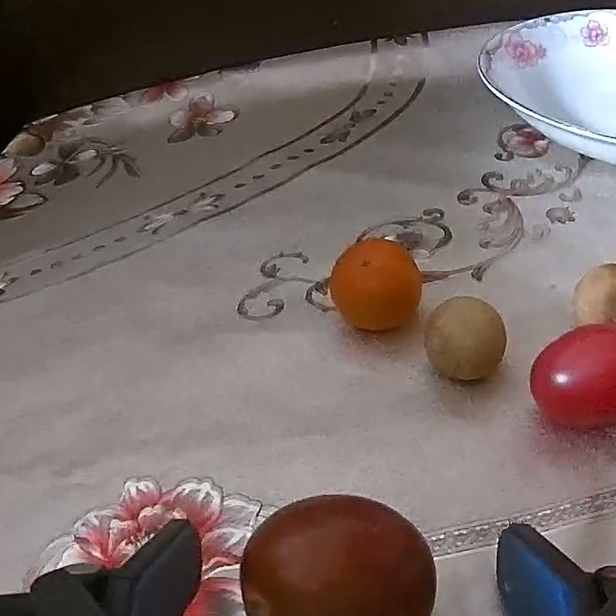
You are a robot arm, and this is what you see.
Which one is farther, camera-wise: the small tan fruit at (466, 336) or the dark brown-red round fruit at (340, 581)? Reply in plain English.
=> Ranking the small tan fruit at (466, 336) and the dark brown-red round fruit at (340, 581) by depth, the farther comes out as the small tan fruit.
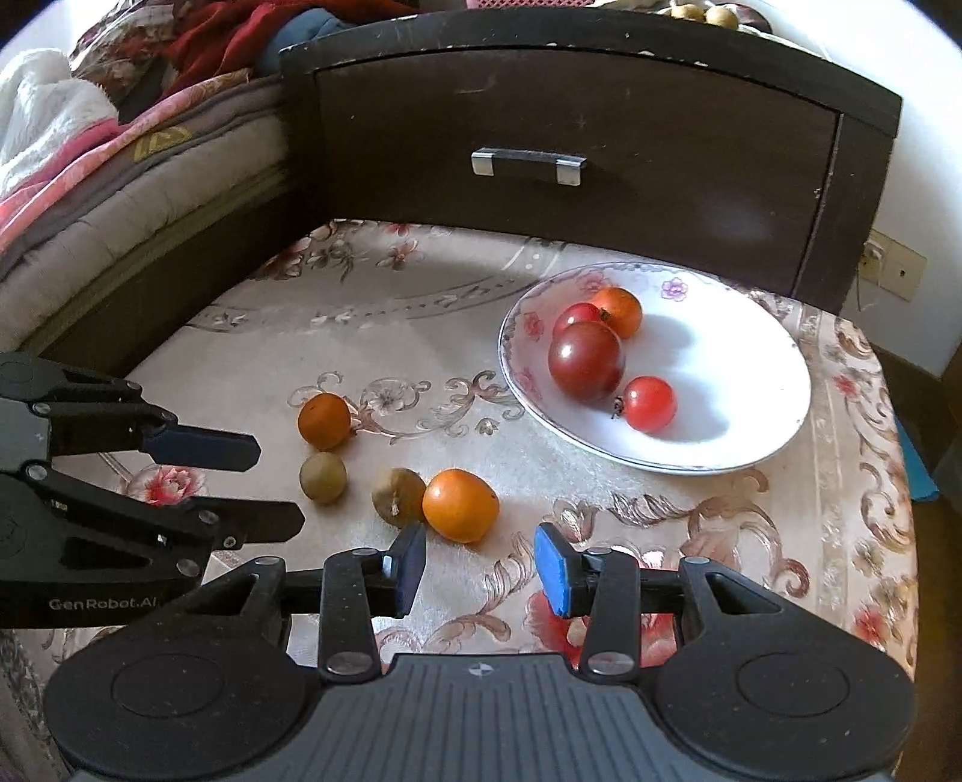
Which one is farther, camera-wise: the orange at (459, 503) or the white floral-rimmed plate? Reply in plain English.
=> Ranking the orange at (459, 503) and the white floral-rimmed plate by depth, the farther comes out as the white floral-rimmed plate.
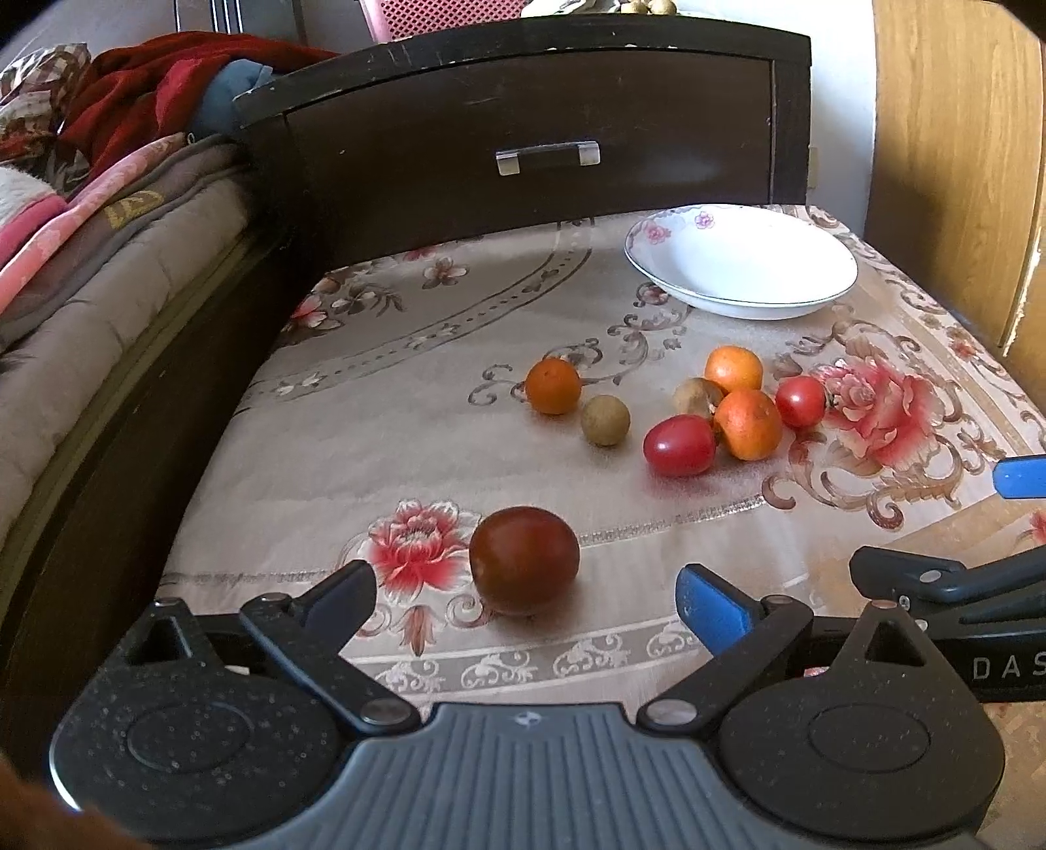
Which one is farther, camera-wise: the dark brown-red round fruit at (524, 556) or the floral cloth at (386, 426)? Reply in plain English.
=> Ranking the dark brown-red round fruit at (524, 556) and the floral cloth at (386, 426) by depth, the farther comes out as the floral cloth.
